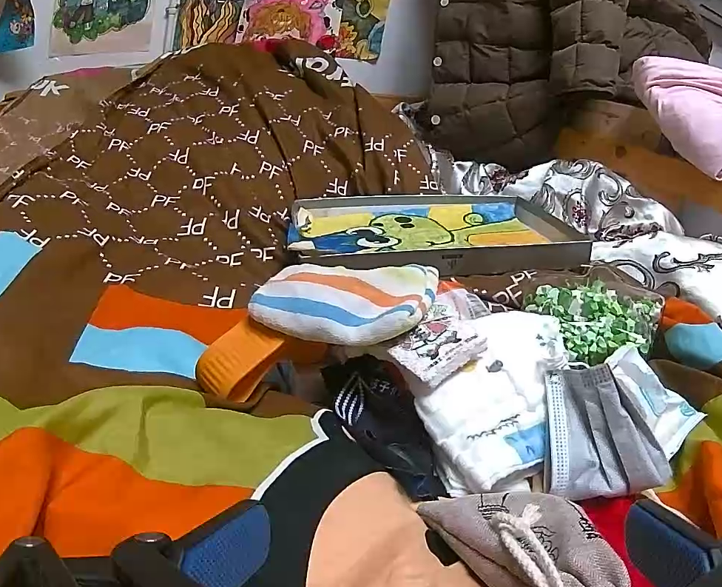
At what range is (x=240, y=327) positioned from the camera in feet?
1.307

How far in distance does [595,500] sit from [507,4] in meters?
1.037

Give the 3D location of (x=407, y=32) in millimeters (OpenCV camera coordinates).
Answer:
(101, -708, 1378)

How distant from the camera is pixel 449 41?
111.7cm

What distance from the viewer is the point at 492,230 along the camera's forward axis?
801mm

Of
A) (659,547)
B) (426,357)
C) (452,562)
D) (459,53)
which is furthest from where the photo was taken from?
(459,53)

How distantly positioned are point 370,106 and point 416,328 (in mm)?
669

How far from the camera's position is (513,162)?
41.91 inches

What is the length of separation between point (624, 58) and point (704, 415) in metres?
0.841

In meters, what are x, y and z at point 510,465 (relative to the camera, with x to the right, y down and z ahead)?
(0.090, 0.104, 0.315)

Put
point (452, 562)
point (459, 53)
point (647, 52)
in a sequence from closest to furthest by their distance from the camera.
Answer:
point (452, 562)
point (647, 52)
point (459, 53)

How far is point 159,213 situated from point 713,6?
185.4cm

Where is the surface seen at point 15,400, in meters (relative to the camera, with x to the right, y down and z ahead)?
(-0.226, 0.058, 0.302)

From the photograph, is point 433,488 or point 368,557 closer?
point 368,557

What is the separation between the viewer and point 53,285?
42.9 cm

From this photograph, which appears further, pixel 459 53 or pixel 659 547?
pixel 459 53

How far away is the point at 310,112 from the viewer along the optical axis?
0.915 meters

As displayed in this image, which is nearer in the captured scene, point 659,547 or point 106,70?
point 659,547

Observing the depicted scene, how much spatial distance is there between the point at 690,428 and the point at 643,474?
2.43 inches

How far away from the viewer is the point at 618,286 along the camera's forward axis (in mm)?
518

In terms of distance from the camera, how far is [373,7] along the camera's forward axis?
4.368 ft

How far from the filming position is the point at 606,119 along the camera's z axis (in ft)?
2.988

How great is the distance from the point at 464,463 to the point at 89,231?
448mm
